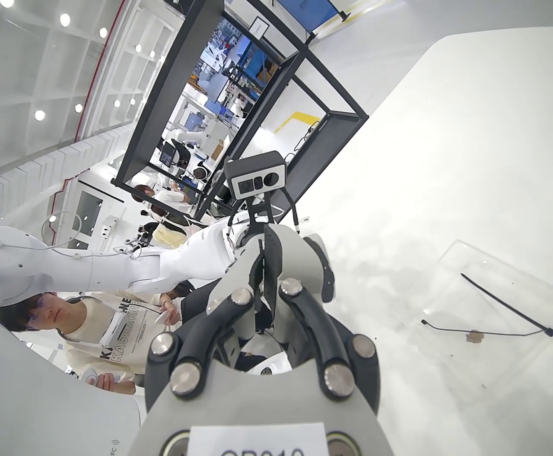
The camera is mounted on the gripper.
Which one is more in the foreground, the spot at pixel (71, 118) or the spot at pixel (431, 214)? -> That's the spot at pixel (431, 214).
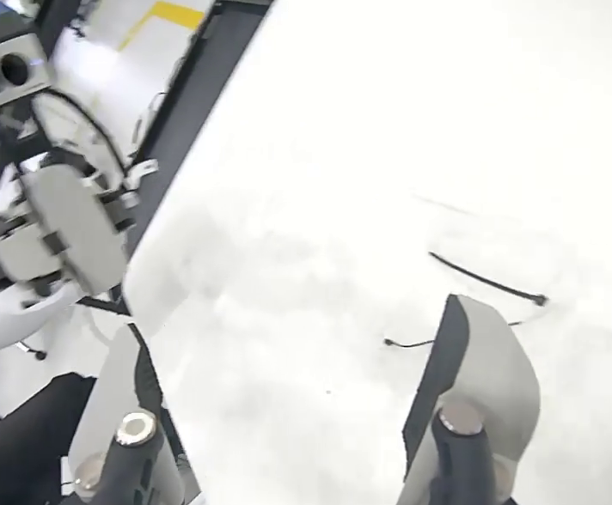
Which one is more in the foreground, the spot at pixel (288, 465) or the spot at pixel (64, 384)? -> That's the spot at pixel (288, 465).
